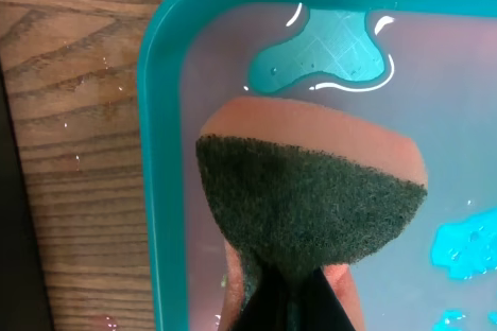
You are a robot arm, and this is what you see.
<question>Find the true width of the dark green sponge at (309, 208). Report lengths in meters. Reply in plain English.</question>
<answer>To fit around the dark green sponge at (309, 208), the fingers should spread 0.030 meters.</answer>
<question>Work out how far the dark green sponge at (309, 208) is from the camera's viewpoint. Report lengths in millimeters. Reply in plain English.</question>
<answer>The range from the camera to the dark green sponge at (309, 208) is 82 millimeters.</answer>
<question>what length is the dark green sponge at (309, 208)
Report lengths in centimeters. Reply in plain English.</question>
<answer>The longest visible dimension of the dark green sponge at (309, 208) is 4.8 centimeters.</answer>
